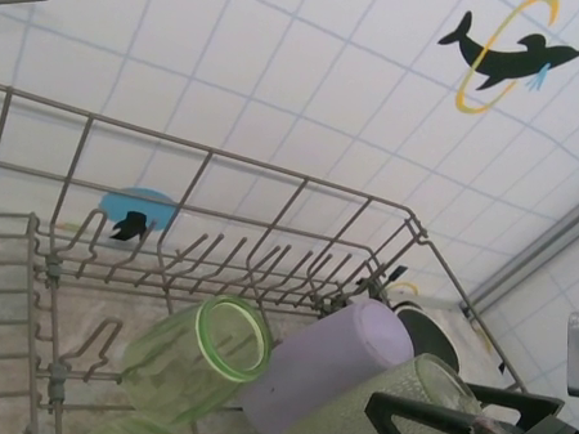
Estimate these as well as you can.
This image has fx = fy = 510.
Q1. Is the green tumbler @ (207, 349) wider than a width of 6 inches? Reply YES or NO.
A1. NO

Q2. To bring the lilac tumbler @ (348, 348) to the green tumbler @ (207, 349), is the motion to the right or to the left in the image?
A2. left

